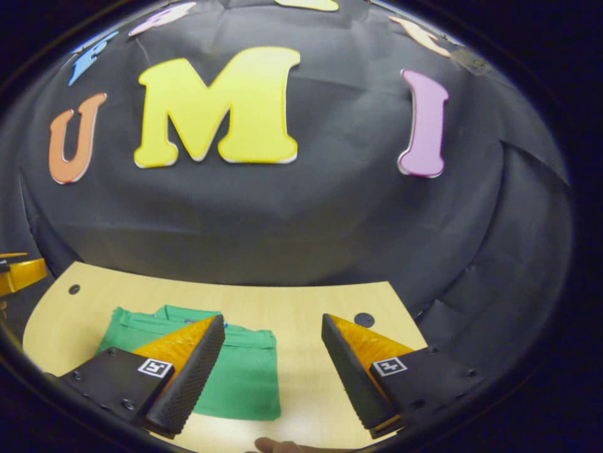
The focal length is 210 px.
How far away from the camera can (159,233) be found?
0.39 m

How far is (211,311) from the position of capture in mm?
388

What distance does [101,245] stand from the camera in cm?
36.5

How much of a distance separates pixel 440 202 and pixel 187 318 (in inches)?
28.00

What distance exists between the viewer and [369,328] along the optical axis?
402 millimetres

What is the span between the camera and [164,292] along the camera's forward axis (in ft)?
1.36

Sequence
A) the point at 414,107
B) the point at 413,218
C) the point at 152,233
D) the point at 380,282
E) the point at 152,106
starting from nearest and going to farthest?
the point at 152,106 < the point at 414,107 < the point at 152,233 < the point at 413,218 < the point at 380,282

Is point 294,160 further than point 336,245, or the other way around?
point 336,245

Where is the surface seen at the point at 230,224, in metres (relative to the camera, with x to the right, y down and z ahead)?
(-0.148, -0.006, 0.406)

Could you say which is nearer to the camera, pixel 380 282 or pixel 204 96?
pixel 204 96

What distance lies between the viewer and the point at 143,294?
0.38 m

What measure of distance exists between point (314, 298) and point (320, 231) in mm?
201

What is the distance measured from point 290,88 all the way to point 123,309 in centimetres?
68.7

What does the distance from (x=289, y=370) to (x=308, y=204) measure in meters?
0.38

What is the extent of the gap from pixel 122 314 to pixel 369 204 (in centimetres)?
66.1

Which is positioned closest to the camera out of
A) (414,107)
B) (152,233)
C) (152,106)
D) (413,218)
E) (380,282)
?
(152,106)

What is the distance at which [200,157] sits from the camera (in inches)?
13.27

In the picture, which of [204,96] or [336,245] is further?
[336,245]

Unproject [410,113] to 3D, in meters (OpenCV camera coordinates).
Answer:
(0.260, -0.287, 0.337)

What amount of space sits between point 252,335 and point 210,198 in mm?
337

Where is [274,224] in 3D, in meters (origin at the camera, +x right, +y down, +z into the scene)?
(-0.056, -0.005, 0.420)

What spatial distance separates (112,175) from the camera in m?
0.30

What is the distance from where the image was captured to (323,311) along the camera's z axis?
450mm
